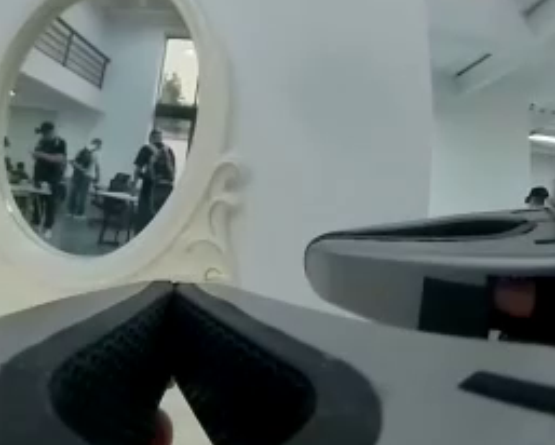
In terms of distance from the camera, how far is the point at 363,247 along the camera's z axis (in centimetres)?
12.8

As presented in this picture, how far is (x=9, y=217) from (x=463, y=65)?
3938mm

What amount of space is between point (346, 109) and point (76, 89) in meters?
0.53

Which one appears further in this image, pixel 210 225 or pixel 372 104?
pixel 372 104

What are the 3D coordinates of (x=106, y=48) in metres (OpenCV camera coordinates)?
(-0.324, -0.335, 0.513)

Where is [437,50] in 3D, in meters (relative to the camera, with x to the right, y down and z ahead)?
(1.497, -1.386, 2.654)

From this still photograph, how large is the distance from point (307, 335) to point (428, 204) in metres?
0.58

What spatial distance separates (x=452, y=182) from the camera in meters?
3.44

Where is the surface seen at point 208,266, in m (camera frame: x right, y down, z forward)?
(-0.106, 0.073, 0.527)

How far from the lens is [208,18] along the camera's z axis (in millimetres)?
484

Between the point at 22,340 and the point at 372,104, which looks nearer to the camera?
the point at 22,340

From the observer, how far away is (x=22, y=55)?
0.48m

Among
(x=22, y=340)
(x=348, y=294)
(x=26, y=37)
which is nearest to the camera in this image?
(x=22, y=340)

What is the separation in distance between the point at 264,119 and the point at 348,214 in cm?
21.9

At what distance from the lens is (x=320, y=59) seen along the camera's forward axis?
0.56 meters

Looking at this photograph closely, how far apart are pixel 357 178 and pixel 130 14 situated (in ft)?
1.76

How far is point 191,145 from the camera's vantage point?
1.644 feet

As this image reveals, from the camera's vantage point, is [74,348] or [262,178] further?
[262,178]

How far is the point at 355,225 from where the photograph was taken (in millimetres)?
596

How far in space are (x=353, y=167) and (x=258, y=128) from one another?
0.18 metres

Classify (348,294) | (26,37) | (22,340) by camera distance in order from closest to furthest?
1. (22,340)
2. (348,294)
3. (26,37)

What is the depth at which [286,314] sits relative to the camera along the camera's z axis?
10.1 centimetres

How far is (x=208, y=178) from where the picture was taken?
19.84 inches
